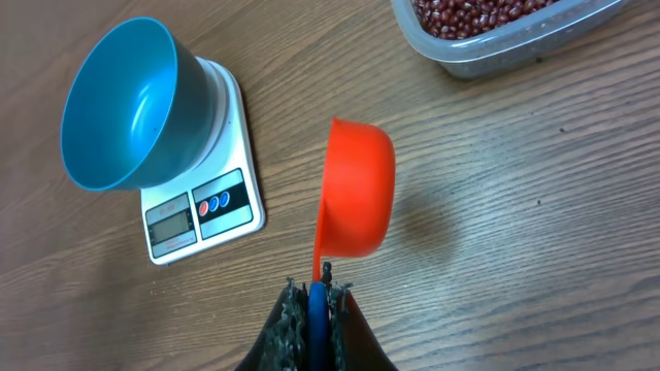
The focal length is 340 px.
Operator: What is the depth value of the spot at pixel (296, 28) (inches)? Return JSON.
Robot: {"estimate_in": 14.3}
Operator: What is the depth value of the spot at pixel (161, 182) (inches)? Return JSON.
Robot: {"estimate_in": 12.4}
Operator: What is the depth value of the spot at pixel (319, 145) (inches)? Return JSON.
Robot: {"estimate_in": 12.6}
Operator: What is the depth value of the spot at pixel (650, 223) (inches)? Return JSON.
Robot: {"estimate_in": 8.0}
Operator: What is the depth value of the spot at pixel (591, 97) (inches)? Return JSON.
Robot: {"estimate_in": 9.1}
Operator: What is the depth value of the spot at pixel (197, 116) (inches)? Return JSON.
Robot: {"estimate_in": 11.8}
